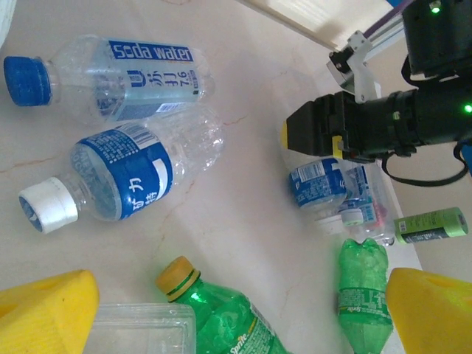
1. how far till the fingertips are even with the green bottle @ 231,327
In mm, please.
Looks like 73 millimeters.
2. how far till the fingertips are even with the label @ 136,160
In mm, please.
Looks like 109 millimeters.
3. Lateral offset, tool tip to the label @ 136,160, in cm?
About 7 centimeters left, I think.
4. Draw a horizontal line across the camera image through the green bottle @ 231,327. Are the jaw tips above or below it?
The jaw tips appear above the green bottle @ 231,327 in the camera image.
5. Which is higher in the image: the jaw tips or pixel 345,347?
In the image, the jaw tips appear higher than pixel 345,347.
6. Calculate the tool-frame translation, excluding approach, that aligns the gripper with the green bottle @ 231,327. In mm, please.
Move the gripper 5 millimeters left and 119 millimeters down.
